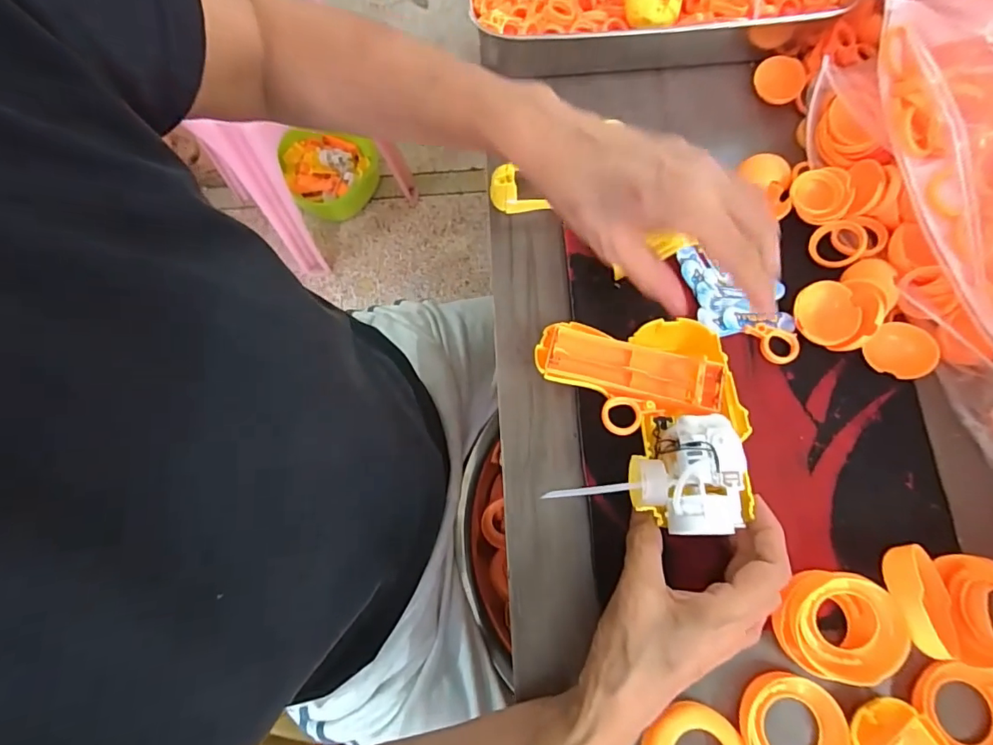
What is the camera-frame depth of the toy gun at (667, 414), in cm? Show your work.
Opposite edges: (543, 496), (754, 496)
True span parallel to the image plane ≈ 13.1 cm
Span in the image = 754 - 543 = 211 px
Focal length ≈ 500 px
Distance = focal length × true span / span in the image = 500 × 13.1 / 211 = 31.0 cm
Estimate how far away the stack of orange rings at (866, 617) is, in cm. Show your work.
Opposite edges: (772, 627), (908, 627)
True span parallel to the image plane ≈ 8.0 cm
Span in the image = 908 - 772 = 136 px
Distance = focal length × true span / span in the image = 500 × 8.0 / 136 = 29.4 cm
